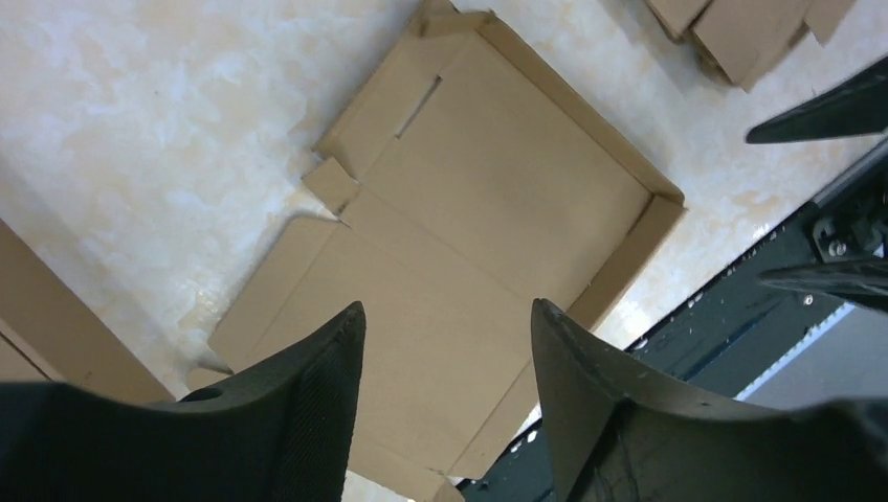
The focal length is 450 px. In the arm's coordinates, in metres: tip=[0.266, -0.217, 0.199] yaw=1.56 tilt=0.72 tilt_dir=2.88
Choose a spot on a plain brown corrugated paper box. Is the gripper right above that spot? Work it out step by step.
Plain brown corrugated paper box: pixel (504, 206)
Spot straight below the gripper: (394, 234)
Error right in the image ≈ 0.082 m
Error up in the image ≈ 0.019 m
Image right, in the arm's axes = (cos(yaw), sin(yaw)) = (cos(1.56), sin(1.56)) = (0.011, 1.000)
Image up, in the arm's axes = (-sin(yaw), cos(yaw)) = (-1.000, 0.011)
Move = error right * image right + error up * image up = 0.082 * (0.011, 1.000) + 0.019 * (-1.000, 0.011) = (-0.018, 0.082) m
New position = tip + move = (0.266, -0.217) + (-0.018, 0.082) = (0.248, -0.135) m
Distance to move = sqrt((-0.018)^2 + 0.082^2) = 0.084 m
Lined up (within 0.02 m)? 0.084 >= 0.02, so no
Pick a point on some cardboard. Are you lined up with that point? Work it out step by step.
Cardboard: pixel (53, 329)
Spot straight below the gripper: (394, 234)
Error right in the image ≈ -0.198 m
Error up in the image ≈ -0.044 m
Image right, in the arm's axes = (cos(yaw), sin(yaw)) = (cos(1.56), sin(1.56)) = (0.011, 1.000)
Image up, in the arm's axes = (-sin(yaw), cos(yaw)) = (-1.000, 0.011)
Move = error right * image right + error up * image up = -0.198 * (0.011, 1.000) + (-0.044) * (-1.000, 0.011) = (0.042, -0.198) m
New position = tip + move = (0.266, -0.217) + (0.042, -0.198) = (0.308, -0.415) m
Distance to move = sqrt(0.042^2 + (-0.198)^2) = 0.202 m
Lined up (within 0.02 m)? 0.202 >= 0.02, so no
